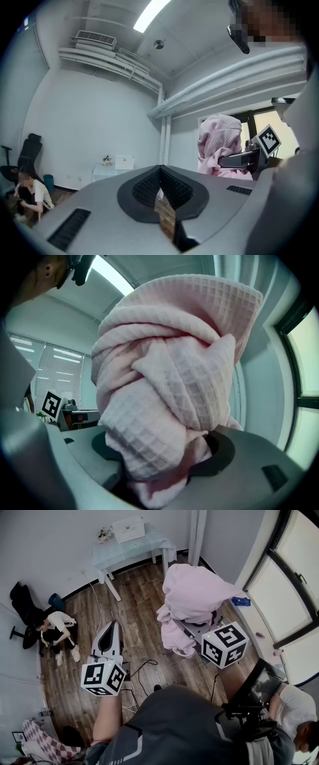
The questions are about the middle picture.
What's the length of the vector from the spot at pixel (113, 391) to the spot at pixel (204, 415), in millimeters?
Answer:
Around 99 millimeters, point to point.
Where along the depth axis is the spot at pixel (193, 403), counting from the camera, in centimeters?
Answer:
6.3 centimeters from the camera.
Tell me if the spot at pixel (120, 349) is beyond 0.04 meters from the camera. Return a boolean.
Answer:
True
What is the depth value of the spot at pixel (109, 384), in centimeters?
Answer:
Around 7.6 centimeters.
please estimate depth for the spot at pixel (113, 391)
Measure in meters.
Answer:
Around 0.079 meters.
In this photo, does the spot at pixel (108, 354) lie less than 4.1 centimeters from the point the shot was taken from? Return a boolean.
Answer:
False
